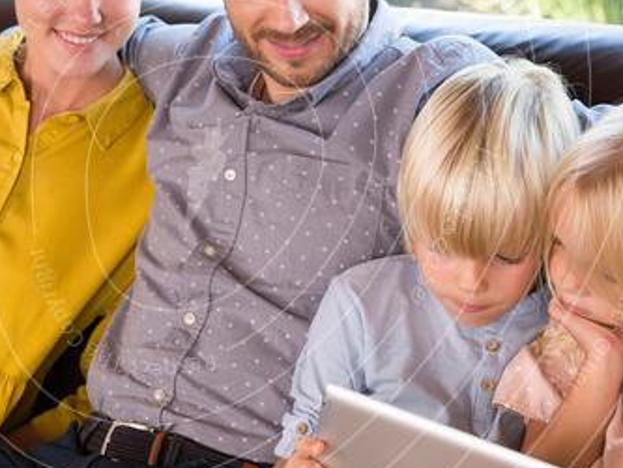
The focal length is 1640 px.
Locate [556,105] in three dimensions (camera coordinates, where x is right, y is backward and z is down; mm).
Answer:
(212, -1440, -111)

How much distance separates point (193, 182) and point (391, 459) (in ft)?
1.44

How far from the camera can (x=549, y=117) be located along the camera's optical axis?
4.69 feet

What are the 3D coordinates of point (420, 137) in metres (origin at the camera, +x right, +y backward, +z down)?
(0.09, -1.44, -0.08)

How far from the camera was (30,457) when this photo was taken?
1637 mm

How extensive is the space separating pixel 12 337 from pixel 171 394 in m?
0.21

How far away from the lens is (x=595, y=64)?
1.71m

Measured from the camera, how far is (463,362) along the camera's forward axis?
148 centimetres

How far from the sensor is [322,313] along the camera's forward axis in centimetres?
151

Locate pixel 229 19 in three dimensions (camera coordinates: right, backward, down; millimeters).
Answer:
(-82, -1633, -213)

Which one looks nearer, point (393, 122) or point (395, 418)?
point (395, 418)

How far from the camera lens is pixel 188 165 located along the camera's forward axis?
5.46 ft

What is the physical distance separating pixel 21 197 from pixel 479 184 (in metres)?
0.56

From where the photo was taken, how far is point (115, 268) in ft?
5.67

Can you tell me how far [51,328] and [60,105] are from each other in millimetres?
243

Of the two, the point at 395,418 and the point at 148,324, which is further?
the point at 148,324

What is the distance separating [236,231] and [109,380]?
0.20m

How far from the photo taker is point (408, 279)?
1.51 metres

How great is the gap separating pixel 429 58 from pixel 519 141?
19cm

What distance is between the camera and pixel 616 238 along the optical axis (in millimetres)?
1339
